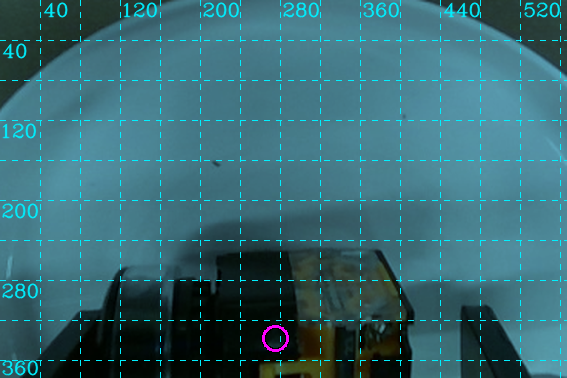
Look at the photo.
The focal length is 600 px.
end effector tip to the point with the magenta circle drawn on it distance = 1.6 inches.
